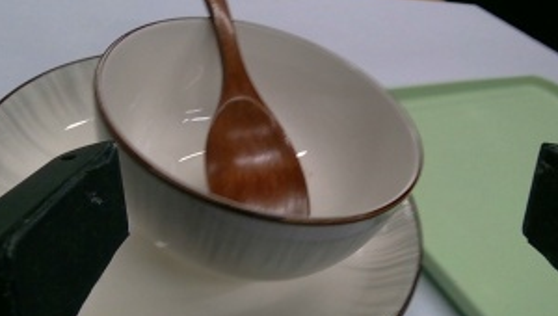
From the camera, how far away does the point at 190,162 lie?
175 mm

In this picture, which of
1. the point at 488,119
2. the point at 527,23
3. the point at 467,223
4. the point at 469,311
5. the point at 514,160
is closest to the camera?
the point at 469,311

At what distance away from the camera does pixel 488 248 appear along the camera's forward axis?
23.5 cm

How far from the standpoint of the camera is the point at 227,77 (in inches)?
6.92

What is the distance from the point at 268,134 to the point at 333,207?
0.041 metres

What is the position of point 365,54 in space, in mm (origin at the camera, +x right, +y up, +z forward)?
(87, 103, 401)

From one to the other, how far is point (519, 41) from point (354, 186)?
600 mm

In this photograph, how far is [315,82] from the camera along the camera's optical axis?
0.186m

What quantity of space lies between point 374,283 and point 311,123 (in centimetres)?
7.5

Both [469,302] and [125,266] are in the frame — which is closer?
[125,266]

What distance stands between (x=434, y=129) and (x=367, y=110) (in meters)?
0.171

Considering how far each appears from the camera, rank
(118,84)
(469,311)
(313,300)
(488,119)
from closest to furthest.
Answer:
1. (118,84)
2. (313,300)
3. (469,311)
4. (488,119)

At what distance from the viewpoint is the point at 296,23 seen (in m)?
0.409

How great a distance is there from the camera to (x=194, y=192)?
99 millimetres

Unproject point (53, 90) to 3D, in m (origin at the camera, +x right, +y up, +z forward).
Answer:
(-0.101, 0.030, 0.180)

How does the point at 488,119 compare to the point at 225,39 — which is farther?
the point at 488,119

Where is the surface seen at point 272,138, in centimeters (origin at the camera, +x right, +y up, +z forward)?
(-0.3, 0.8, 17.2)

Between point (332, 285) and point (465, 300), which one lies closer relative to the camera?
point (332, 285)

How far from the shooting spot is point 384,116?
16.8 centimetres

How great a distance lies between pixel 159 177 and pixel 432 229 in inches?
7.10

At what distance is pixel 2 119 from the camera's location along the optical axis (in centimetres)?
15.6

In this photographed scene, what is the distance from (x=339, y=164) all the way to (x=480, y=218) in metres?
0.131

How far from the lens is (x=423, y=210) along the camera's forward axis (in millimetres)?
243
